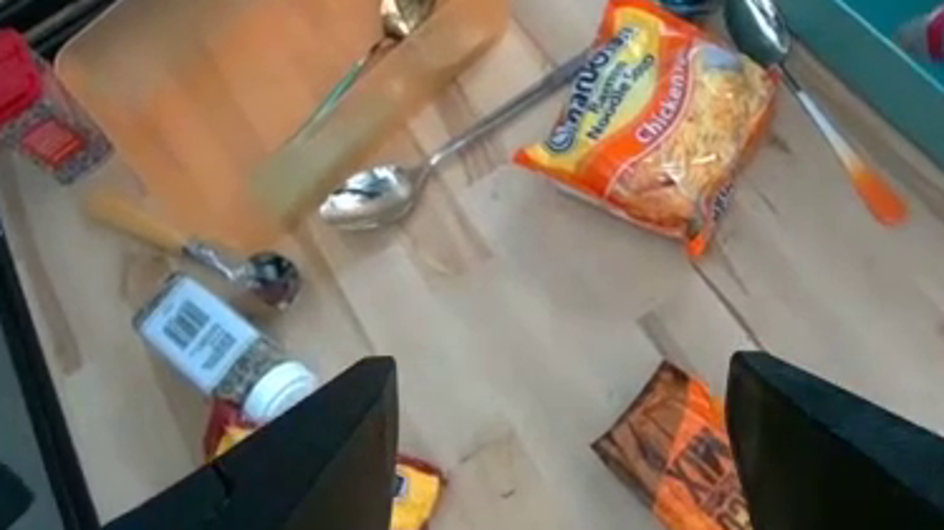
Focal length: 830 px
How far in front of the end effector tip, along its axis, is the spice packet @ (695, 473) (metres)? Roughly is fine. -> 0.24
Is the spice packet @ (695, 473) on the gripper's right or left side? -> right
Up or down, in the image from the gripper's camera, to point the fingers at the spice packet @ (695, 473)? -> down
